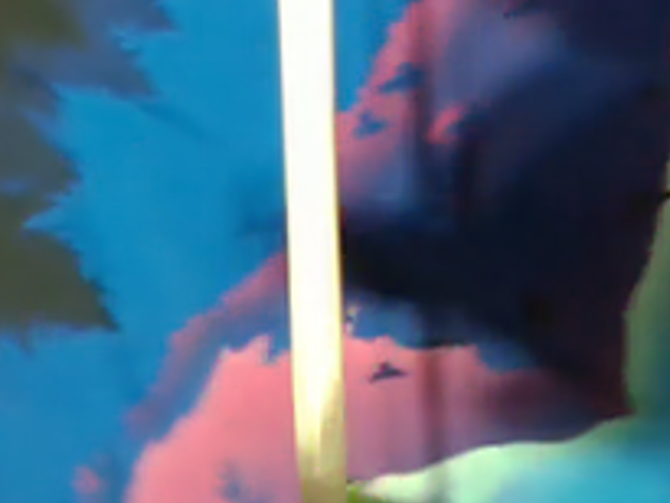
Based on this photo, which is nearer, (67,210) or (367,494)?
(67,210)

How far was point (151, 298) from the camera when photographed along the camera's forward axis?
21.39 inches

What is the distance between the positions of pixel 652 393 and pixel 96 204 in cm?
21.6

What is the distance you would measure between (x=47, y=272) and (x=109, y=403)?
2.17 inches

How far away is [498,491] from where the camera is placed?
0.576 meters

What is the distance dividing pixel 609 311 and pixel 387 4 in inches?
5.49

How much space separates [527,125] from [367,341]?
0.318ft

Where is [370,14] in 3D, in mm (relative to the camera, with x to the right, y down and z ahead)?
(12, -84, 533)

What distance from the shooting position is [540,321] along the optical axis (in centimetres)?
56.4

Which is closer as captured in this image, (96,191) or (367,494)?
(96,191)

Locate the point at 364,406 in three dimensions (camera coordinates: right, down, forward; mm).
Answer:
(11, 58, 563)

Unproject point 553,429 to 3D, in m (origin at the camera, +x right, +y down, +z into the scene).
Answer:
(0.080, 0.066, 0.573)

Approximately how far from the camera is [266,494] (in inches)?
22.20

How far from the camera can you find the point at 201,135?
1.750 feet

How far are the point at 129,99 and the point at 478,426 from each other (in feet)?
0.586

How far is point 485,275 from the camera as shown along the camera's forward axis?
55.8 cm

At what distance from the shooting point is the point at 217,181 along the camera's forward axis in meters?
0.537

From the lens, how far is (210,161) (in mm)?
536

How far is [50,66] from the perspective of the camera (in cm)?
52.2

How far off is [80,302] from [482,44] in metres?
0.172
